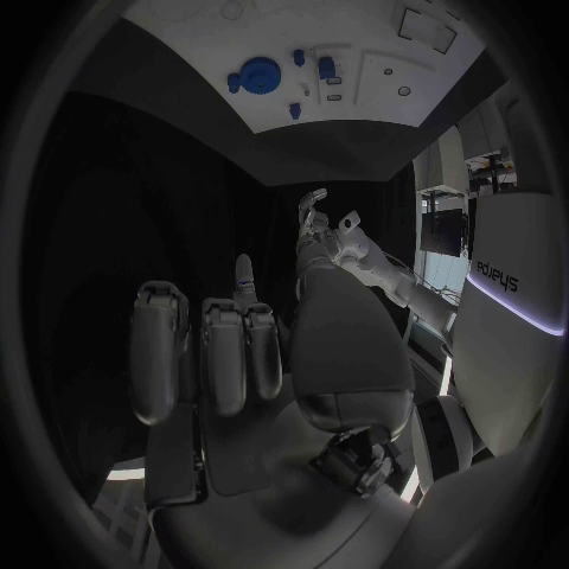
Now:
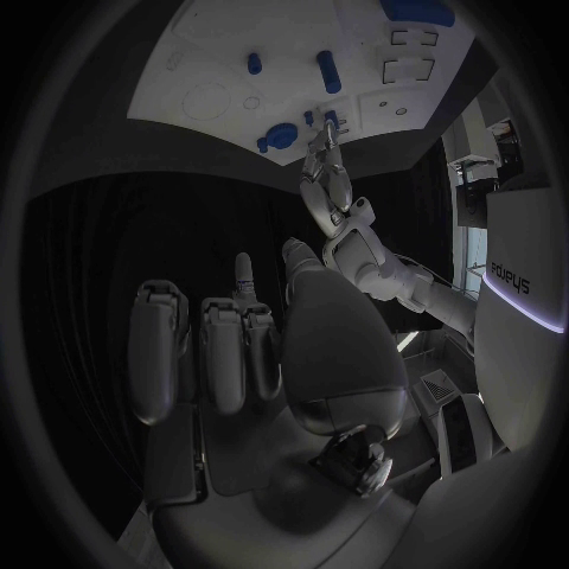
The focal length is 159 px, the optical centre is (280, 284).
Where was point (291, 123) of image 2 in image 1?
[275, 61]
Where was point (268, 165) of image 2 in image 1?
[236, 124]
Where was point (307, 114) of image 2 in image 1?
[298, 53]
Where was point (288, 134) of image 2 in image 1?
[269, 75]
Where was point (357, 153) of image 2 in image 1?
[340, 143]
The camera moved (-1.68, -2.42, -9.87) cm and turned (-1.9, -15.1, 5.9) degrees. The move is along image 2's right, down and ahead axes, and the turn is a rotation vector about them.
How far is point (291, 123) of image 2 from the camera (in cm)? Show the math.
Match in image 1: (275, 61)
Lens distortion: too large to triangulate
Depth ≈ 23.2 cm
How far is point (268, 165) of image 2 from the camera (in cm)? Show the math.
Match in image 1: (236, 124)
Lens distortion: too large to triangulate
Depth ≈ 40.6 cm
